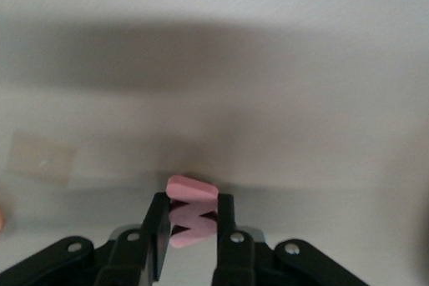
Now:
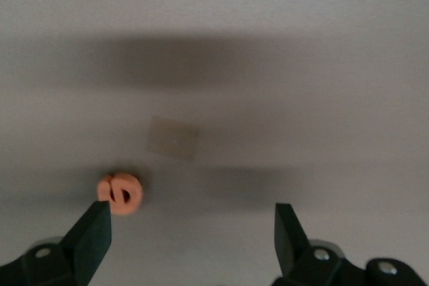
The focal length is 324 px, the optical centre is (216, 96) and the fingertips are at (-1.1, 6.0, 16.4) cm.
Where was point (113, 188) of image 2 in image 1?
out of view
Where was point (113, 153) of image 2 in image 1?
out of view
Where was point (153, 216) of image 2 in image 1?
[7, 250]
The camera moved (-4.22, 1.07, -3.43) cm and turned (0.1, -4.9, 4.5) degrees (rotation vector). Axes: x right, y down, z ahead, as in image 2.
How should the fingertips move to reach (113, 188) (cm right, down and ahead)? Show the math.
Match in image 1: out of view, so can't triangulate
Depth by eye ≈ 19.6 cm
Right of the camera = (x - centre x) · depth / focal length = (113 - 216) · 19.6 / 324 = -6.2 cm
Down from the camera = (y - centre y) · depth / focal length = (188 - 96) · 19.6 / 324 = 5.6 cm
Offset = (right, down, depth) - fingertips = (-6.2, 5.6, 19.6) - (-1.1, 6.0, 16.4) = (-5.1, -0.4, 3.2) cm
Would the fingertips close on that exact spot? no
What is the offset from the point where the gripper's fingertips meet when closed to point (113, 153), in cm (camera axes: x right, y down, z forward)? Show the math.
Match in image 1: out of view, so can't triangulate
Depth by eye ≈ 19.8 cm
Right of the camera = (x - centre x) · depth / focal length = (113 - 216) · 19.8 / 324 = -6.3 cm
Down from the camera = (y - centre y) · depth / focal length = (153 - 96) · 19.8 / 324 = 3.5 cm
Offset = (right, down, depth) - fingertips = (-6.3, 3.5, 19.8) - (-1.1, 6.0, 16.4) = (-5.2, -2.5, 3.4) cm
Would the fingertips close on that exact spot? no
